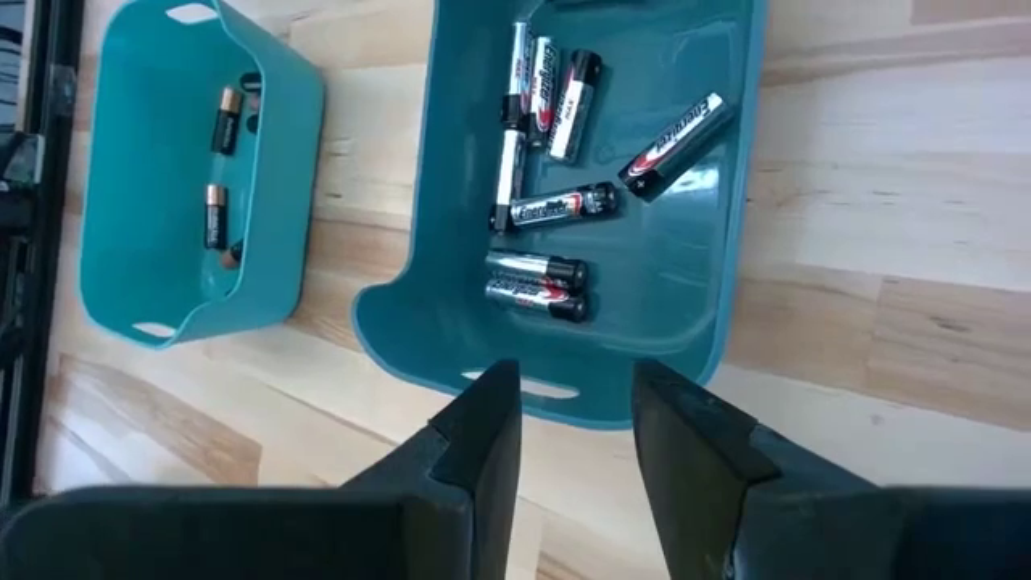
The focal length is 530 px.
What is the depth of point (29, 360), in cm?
57.2
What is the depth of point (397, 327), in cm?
21.6
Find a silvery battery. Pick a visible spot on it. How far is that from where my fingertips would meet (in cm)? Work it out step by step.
Where the fingertips would meet: pixel (576, 387), depth ≈ 10.9 cm
Silvery battery: pixel (545, 55), depth ≈ 24.1 cm
Ahead = object depth − fingertip depth = 24.1 − 10.9 = 13.2 cm
Right of the fingertips ≈ -0.1 cm
Down from the fingertips ≈ -13.1 cm
Straight-line distance = √(ahead² + right² + down²) = √(13.2² + (-0.1)² + (-13.1)²) = 18.6 cm
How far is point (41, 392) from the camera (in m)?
0.587
